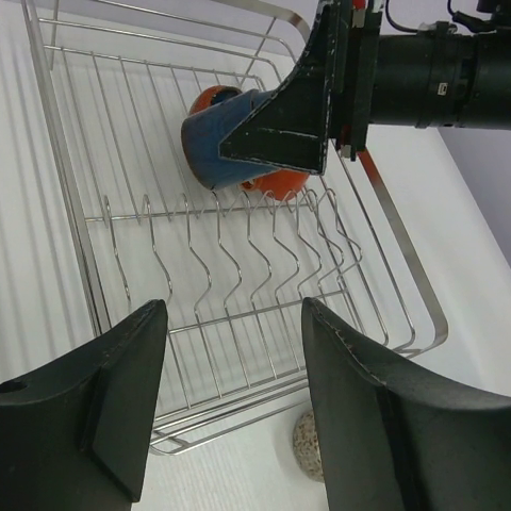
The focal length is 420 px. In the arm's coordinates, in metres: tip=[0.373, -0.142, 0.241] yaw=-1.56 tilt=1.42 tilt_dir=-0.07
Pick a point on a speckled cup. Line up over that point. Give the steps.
Speckled cup: at (306, 442)
Going straight down, the gripper lands at: (103, 407)
Error right in the picture ≈ 0.182 m
Error up in the picture ≈ -0.017 m
Picture right, in the arm's axes = (cos(yaw), sin(yaw)) = (cos(-1.56), sin(-1.56)) = (0.011, -1.000)
Picture up, in the arm's axes = (-sin(yaw), cos(yaw)) = (1.000, 0.011)
Move = error right × picture right + error up × picture up = 0.182 × (0.011, -1.000) + (-0.017) × (1.000, 0.011) = (-0.015, -0.182) m
Goal = tip + move = (0.373, -0.142) + (-0.015, -0.182) = (0.358, -0.324) m
Distance to move = √((-0.015)² + (-0.182)²) = 0.183 m
Lined up before the move (within 0.02 m)? 0.183 ≥ 0.02, so no
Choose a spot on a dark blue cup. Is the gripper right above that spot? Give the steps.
Dark blue cup: at (207, 128)
Going straight down, the gripper lands at: (103, 407)
Error right in the picture ≈ 0.023 m
Error up in the picture ≈ 0.188 m
Picture right, in the arm's axes = (cos(yaw), sin(yaw)) = (cos(-1.56), sin(-1.56)) = (0.011, -1.000)
Picture up, in the arm's axes = (-sin(yaw), cos(yaw)) = (1.000, 0.011)
Move = error right × picture right + error up × picture up = 0.023 × (0.011, -1.000) + 0.188 × (1.000, 0.011) = (0.188, -0.021) m
Goal = tip + move = (0.373, -0.142) + (0.188, -0.021) = (0.561, -0.163) m
Distance to move = √(0.188² + (-0.021)²) = 0.189 m
Lined up (within 0.02 m)? 0.189 ≥ 0.02, so no
